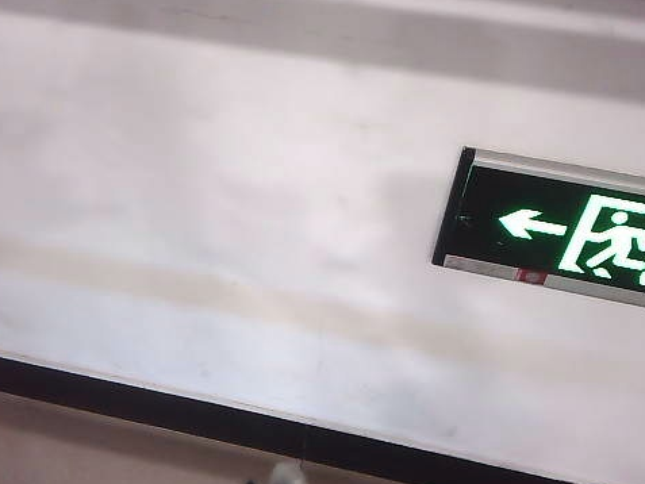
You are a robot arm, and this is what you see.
Query: If I'm looking through this camera, how far away is the surface at (96, 373)? Roughly is fine.
Result: approx. 0.98 metres
Query: As seen in the photo, which lies farther from the camera: the surface at (559, 30) or the surface at (89, 104)?
Result: the surface at (89, 104)
Query: Give me the depth of the surface at (73, 327). Roughly is fine.
Result: approx. 0.92 metres
